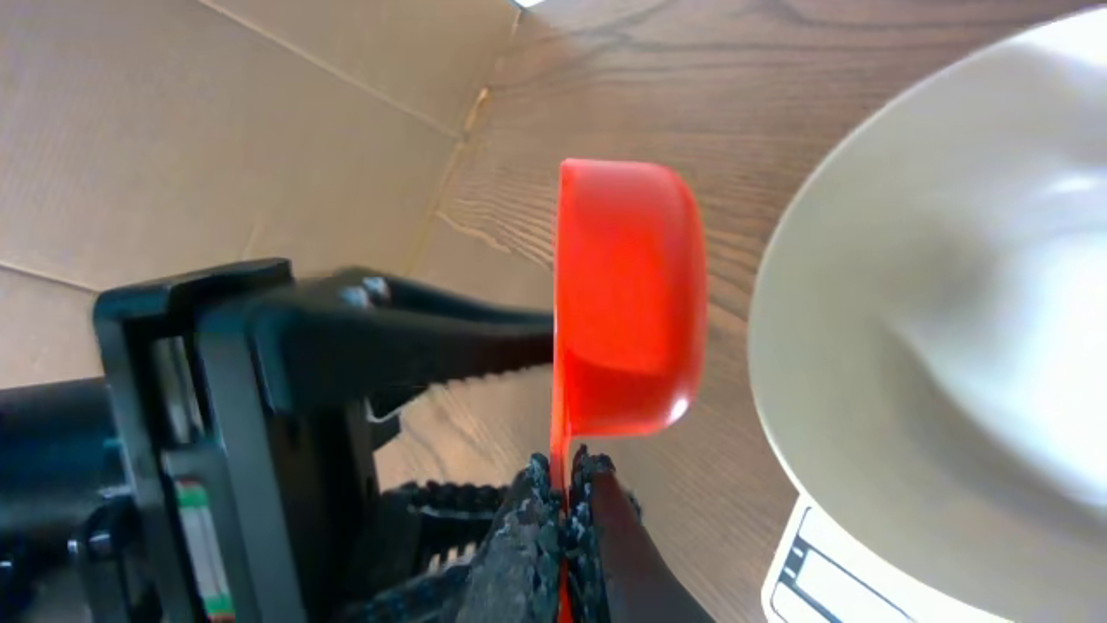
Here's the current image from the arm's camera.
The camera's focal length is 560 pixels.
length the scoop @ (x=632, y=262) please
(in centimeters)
5.2 centimeters
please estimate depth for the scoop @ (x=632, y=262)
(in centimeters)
9.9 centimeters
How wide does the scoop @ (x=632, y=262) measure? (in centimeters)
2.7 centimeters
